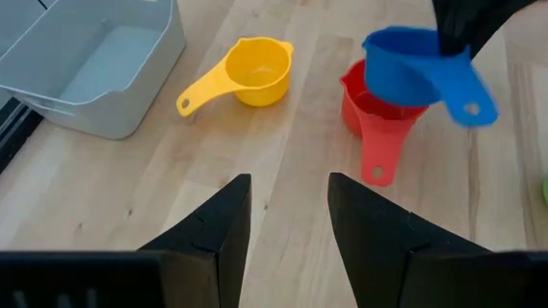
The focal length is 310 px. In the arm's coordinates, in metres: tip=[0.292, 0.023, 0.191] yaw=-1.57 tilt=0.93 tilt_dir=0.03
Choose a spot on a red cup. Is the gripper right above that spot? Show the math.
Red cup: at (379, 120)
Where the gripper would land: (285, 282)
Error right in the picture ≈ 0.092 m
Error up in the picture ≈ 0.129 m
Picture right, in the arm's axes = (cos(yaw), sin(yaw)) = (cos(-1.57), sin(-1.57)) = (0.001, -1.000)
Picture up, in the arm's axes = (-sin(yaw), cos(yaw)) = (1.000, 0.001)
Move = error right × picture right + error up × picture up = 0.092 × (0.001, -1.000) + 0.129 × (1.000, 0.001) = (0.129, -0.092) m
Target = tip + move = (0.292, 0.023) + (0.129, -0.092) = (0.421, -0.069) m
Distance to move = √(0.129² + (-0.092)²) = 0.158 m
Lined up (within 0.02 m)? 0.158 ≥ 0.02, so no
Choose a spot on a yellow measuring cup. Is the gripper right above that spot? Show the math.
Yellow measuring cup: at (251, 72)
Where the gripper would land: (285, 282)
Error right in the picture ≈ -0.033 m
Error up in the picture ≈ 0.237 m
Picture right, in the arm's axes = (cos(yaw), sin(yaw)) = (cos(-1.57), sin(-1.57)) = (0.001, -1.000)
Picture up, in the arm's axes = (-sin(yaw), cos(yaw)) = (1.000, 0.001)
Move = error right × picture right + error up × picture up = -0.033 × (0.001, -1.000) + 0.237 × (1.000, 0.001) = (0.237, 0.033) m
Target = tip + move = (0.292, 0.023) + (0.237, 0.033) = (0.529, 0.056) m
Distance to move = √(0.237² + 0.033²) = 0.239 m
Lined up (within 0.02 m)? 0.239 ≥ 0.02, so no
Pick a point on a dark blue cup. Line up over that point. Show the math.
Dark blue cup: at (416, 77)
Where the gripper would land: (285, 282)
Error right in the picture ≈ 0.101 m
Error up in the picture ≈ 0.121 m
Picture right, in the arm's axes = (cos(yaw), sin(yaw)) = (cos(-1.57), sin(-1.57)) = (0.001, -1.000)
Picture up, in the arm's axes = (-sin(yaw), cos(yaw)) = (1.000, 0.001)
Move = error right × picture right + error up × picture up = 0.101 × (0.001, -1.000) + 0.121 × (1.000, 0.001) = (0.121, -0.101) m
Target = tip + move = (0.292, 0.023) + (0.121, -0.101) = (0.413, -0.078) m
Distance to move = √(0.121² + (-0.101)²) = 0.158 m
Lined up before moving (within 0.02 m)? 0.158 ≥ 0.02, so no
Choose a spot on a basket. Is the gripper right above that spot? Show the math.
Basket: at (84, 68)
Where the gripper would land: (285, 282)
Error right in the picture ≈ -0.264 m
Error up in the picture ≈ 0.266 m
Picture right, in the arm's axes = (cos(yaw), sin(yaw)) = (cos(-1.57), sin(-1.57)) = (0.001, -1.000)
Picture up, in the arm's axes = (-sin(yaw), cos(yaw)) = (1.000, 0.001)
Move = error right × picture right + error up × picture up = -0.264 × (0.001, -1.000) + 0.266 × (1.000, 0.001) = (0.266, 0.264) m
Target = tip + move = (0.292, 0.023) + (0.266, 0.264) = (0.558, 0.287) m
Distance to move = √(0.266² + 0.264²) = 0.375 m
Lined up (within 0.02 m)? 0.375 ≥ 0.02, so no
